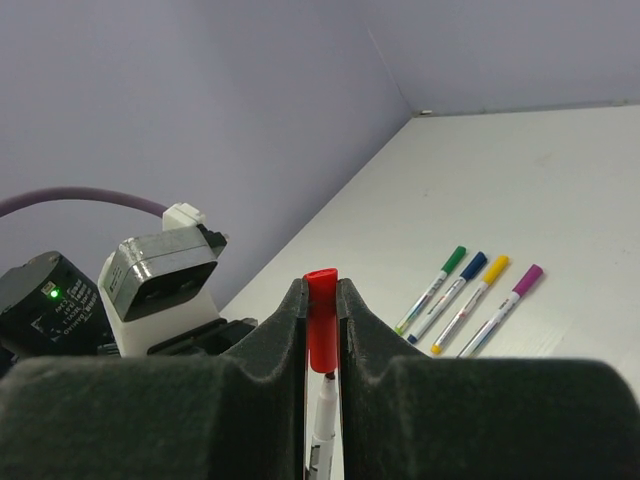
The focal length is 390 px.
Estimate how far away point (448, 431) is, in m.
0.03
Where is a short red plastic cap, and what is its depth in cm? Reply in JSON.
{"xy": [323, 280], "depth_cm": 14.4}
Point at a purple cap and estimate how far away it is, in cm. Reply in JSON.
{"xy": [534, 272], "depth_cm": 41.5}
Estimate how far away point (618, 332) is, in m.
0.34
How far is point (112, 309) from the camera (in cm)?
18.5
